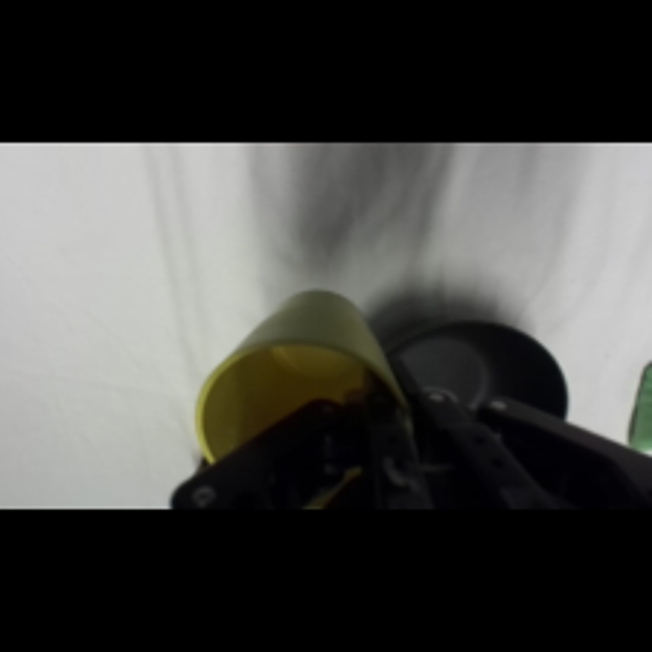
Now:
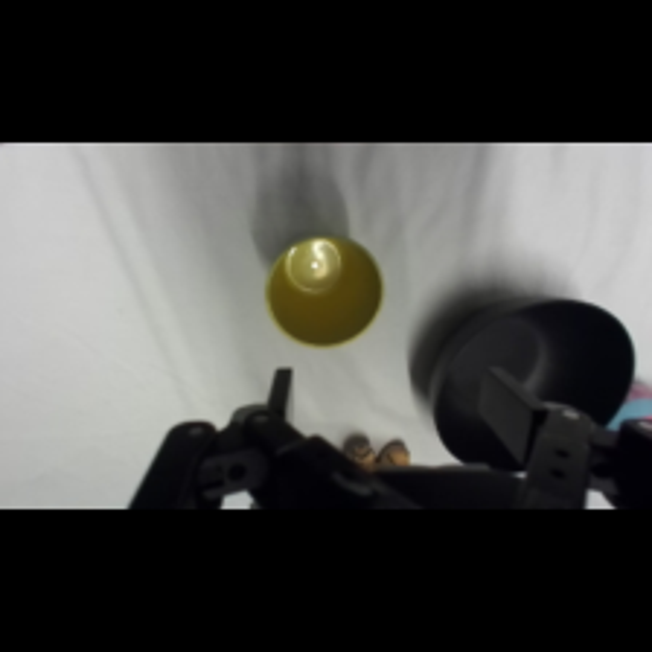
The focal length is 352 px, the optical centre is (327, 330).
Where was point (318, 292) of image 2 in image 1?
hidden
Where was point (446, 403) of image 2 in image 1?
hidden
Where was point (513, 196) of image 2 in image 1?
[472, 212]
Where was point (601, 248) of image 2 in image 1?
[561, 285]
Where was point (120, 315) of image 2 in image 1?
[63, 258]
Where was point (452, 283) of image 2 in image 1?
[398, 291]
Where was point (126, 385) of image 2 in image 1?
[60, 330]
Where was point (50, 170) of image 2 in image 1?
out of view
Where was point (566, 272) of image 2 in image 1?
[521, 303]
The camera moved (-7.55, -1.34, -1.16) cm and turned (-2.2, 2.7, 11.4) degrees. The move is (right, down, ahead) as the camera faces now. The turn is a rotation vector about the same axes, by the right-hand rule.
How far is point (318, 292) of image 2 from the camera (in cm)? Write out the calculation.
In image 1: hidden, so can't triangulate
Estimated depth ≈ 30.9 cm
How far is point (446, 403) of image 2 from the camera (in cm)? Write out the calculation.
In image 1: hidden, so can't triangulate
Estimated depth ≈ 34.9 cm
